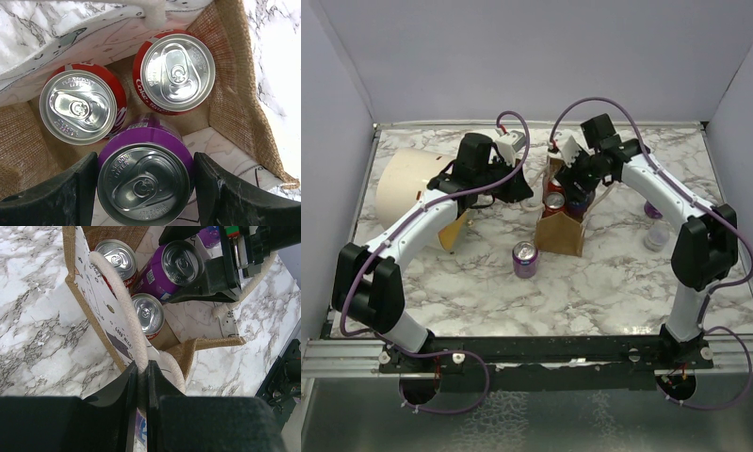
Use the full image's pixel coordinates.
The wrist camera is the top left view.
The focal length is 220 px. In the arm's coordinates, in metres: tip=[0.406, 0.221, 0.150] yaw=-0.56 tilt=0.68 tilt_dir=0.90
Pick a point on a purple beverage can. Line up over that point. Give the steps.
Purple beverage can: at (145, 187)
Going straight down, the gripper lands at: (147, 155)
Error right in the picture ≈ -0.004 m
Error up in the picture ≈ -0.009 m
Picture right, in the arm's axes = (cos(yaw), sin(yaw)) = (cos(-0.56), sin(-0.56)) = (0.847, -0.531)
Picture up, in the arm's axes = (-sin(yaw), cos(yaw)) = (0.531, 0.847)
Move = error right × picture right + error up × picture up = -0.004 × (0.847, -0.531) + (-0.009) × (0.531, 0.847) = (-0.008, -0.005) m
New position = tip + move = (0.406, 0.221) + (-0.008, -0.005) = (0.398, 0.216) m
Length of the move = √((-0.008)² + (-0.005)²) = 0.009 m
Lined up already (within 0.02 m)? 0.009 < 0.02, so yes
